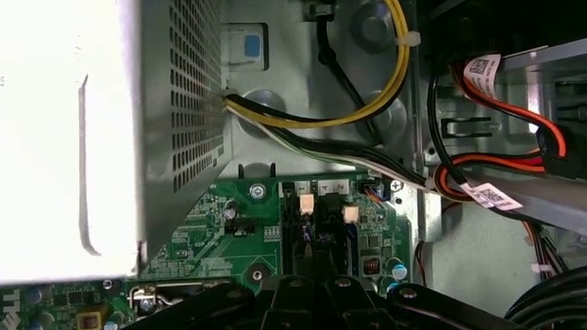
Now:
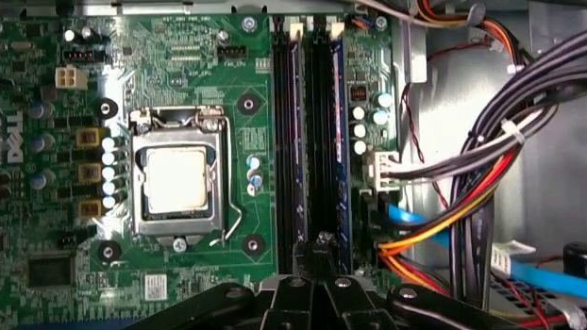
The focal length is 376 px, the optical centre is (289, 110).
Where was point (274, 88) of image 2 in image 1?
[283, 257]
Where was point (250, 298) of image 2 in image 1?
on the gripper
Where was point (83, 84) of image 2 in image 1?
hidden
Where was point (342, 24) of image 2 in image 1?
[356, 210]
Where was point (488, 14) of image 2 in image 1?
hidden
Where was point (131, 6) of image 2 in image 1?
hidden
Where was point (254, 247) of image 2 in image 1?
out of view
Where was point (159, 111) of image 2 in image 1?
[163, 288]
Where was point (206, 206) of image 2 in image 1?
out of view
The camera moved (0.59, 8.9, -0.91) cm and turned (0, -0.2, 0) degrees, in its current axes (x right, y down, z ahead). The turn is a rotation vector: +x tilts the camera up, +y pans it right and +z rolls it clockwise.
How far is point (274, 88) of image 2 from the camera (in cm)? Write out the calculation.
Match in image 1: (283, 257)
Lens distortion: small
Without the rotation = (283, 257) rotated by (0, 0.2, 0) degrees = (284, 257)
Disparity in y = 257 - 88 = 169 px
Pixels from centre = 257 - 110 = 147 px
Depth = (focal length * move down - pixels from centre * move ahead) / disparity = (376 * 8.9 - 147 * (-0.91)) / 169 = (3346.4 - (-133.77)) / 169 = 3480.17 / 169 = 20.6 cm
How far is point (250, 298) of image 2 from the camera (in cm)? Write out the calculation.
Match in image 1: it moves with the camera, so can't triangulate
Depth by eye: about 9.9 cm
